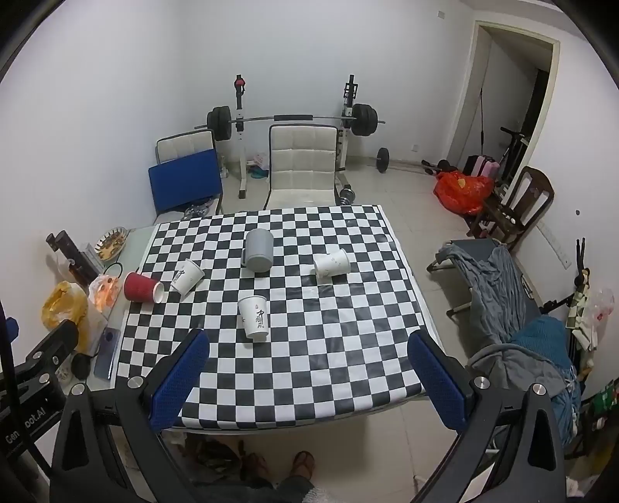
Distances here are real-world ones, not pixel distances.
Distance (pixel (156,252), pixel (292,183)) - 0.974 meters
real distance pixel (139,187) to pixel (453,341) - 2.158 meters
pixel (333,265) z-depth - 0.657 meters
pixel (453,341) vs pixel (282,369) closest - pixel (282,369)
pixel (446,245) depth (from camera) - 1.448 meters
